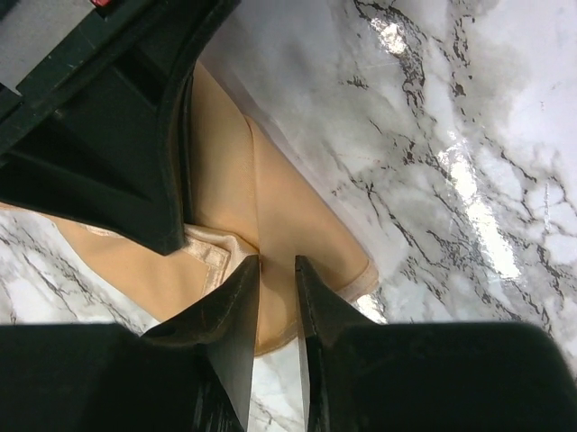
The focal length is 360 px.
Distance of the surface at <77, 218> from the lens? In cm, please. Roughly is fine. Around 13cm.
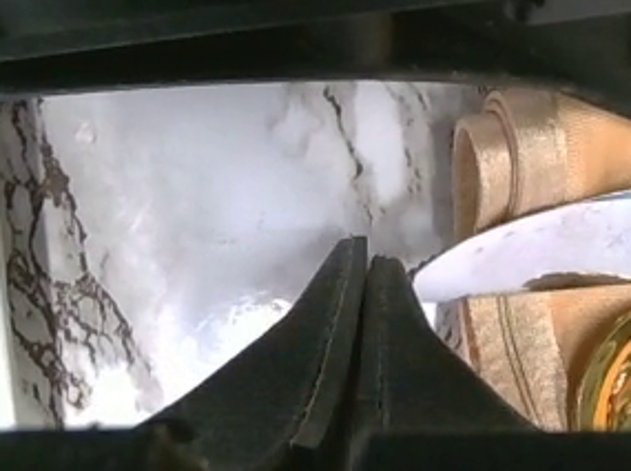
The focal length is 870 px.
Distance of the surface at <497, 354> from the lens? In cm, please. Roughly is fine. Around 15cm.
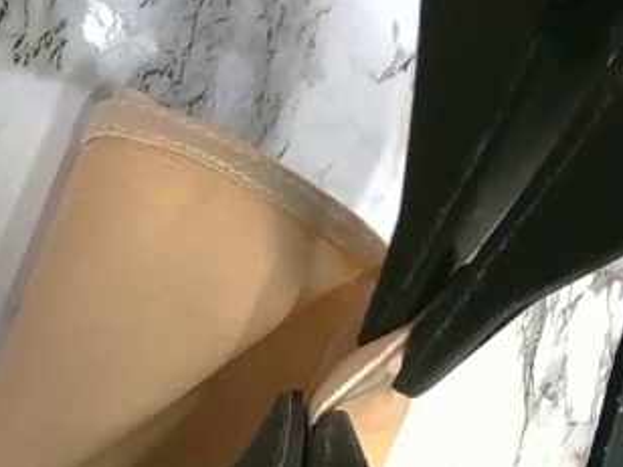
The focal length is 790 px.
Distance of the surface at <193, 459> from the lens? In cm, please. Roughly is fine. Around 15cm.
